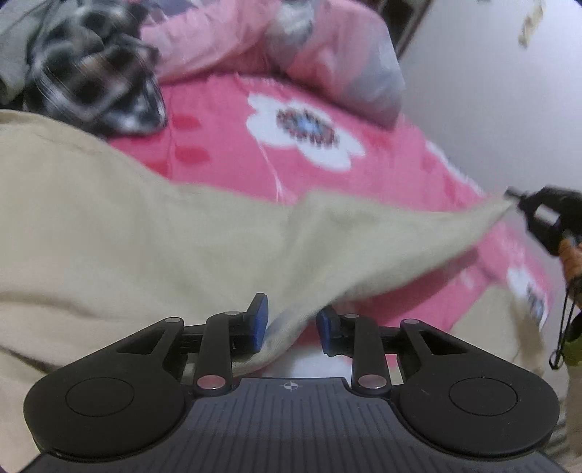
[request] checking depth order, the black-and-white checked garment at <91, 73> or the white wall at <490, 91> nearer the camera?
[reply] the black-and-white checked garment
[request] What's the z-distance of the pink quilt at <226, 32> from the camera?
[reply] 0.446m
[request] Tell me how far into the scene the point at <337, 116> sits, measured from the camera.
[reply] 0.586m
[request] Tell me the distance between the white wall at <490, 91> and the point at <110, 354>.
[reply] 1.935m
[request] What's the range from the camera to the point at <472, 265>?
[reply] 0.379m
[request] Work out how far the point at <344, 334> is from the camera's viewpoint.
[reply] 0.102m
